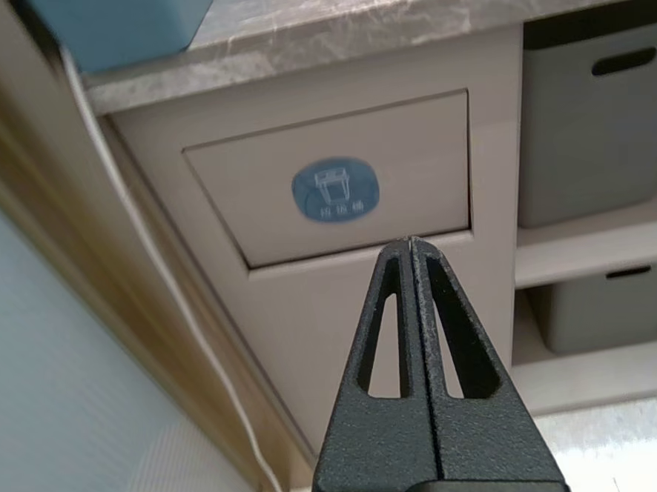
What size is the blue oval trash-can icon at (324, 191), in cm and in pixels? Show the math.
Actual size ≈ 10.0 cm
Opposite edges: (293, 196), (378, 184)
Apparent size = √((378 − 293)² + (196 − 184)²) = 86 px
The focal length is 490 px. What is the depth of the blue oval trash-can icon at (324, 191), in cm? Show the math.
Distance = focal length × actual size ÷ apparent size = 490 × 10.0 ÷ 86 = 57.0 cm
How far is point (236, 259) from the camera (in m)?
0.61
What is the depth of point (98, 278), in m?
0.52
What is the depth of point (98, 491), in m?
0.48
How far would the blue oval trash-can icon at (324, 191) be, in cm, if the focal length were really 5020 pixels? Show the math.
Distance = focal length × actual size ÷ apparent size = 5020 × 10.0 ÷ 86 = 583.7 cm
